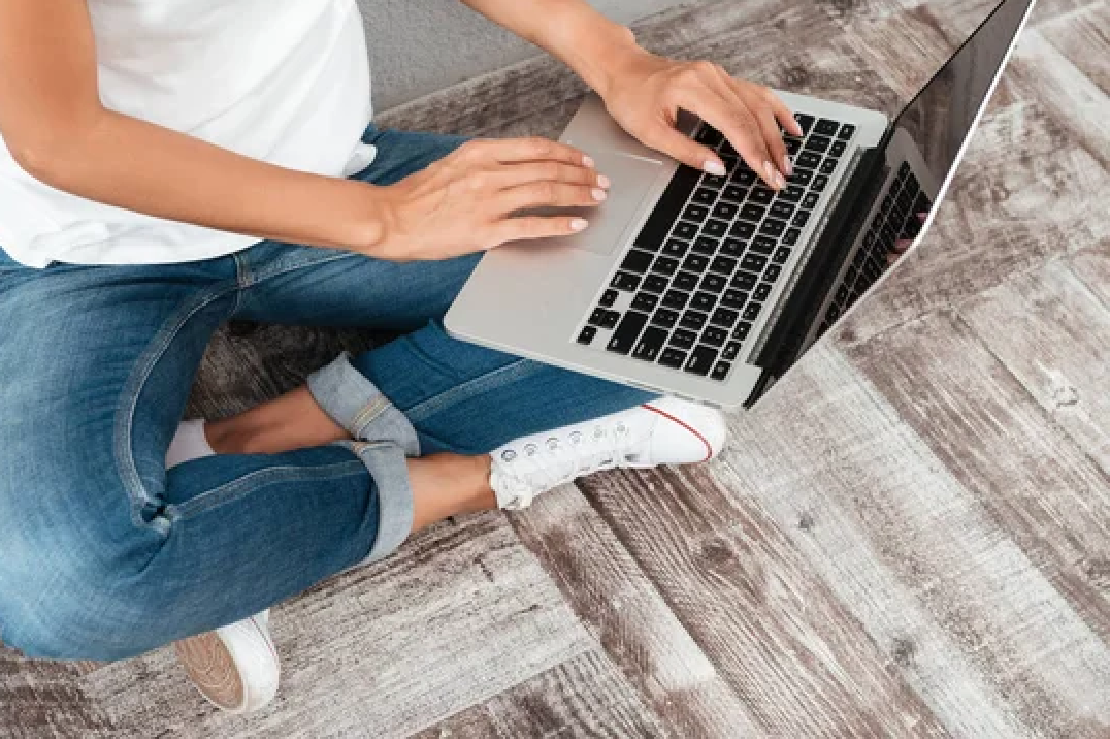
Along the viewing direction, how far away is the white sneaker seen at (605, 448)? Tell me briefly. Somewhere near 6.1 feet.
